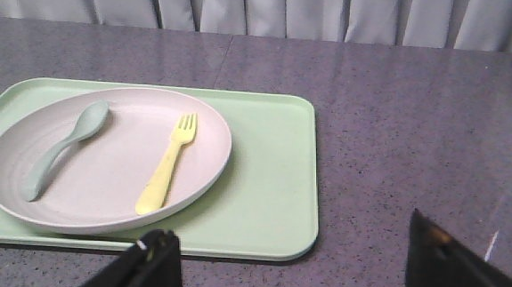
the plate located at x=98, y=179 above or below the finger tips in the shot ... Above.
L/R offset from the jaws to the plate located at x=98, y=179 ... 183 millimeters left.
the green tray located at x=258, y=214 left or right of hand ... Left.
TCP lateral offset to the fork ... 123 millimeters left.
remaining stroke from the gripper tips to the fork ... 255 millimeters.
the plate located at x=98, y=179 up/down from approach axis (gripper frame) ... 116 millimeters down.
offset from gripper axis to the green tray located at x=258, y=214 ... 26 millimeters left, 136 millimeters down.
